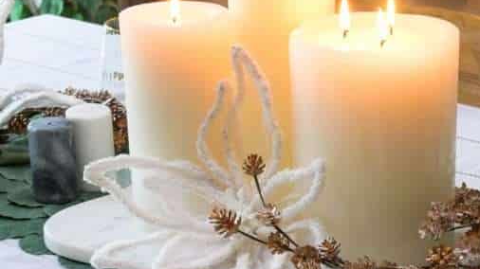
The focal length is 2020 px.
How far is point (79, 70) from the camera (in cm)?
247.8
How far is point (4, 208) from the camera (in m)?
2.02
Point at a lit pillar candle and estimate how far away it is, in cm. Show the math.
Position in the image: (376, 126)
Edge pixels: (370, 13), (383, 258)
Size in pixels = sqrt((383 - 370)^2 + (258 - 13)^2) = 245 px
Physical size: about 21.8 cm
Depth = focal length * physical size / size in pixels = 2020 * 21.8 / 245 = 179.7 cm
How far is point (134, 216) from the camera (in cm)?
193.2
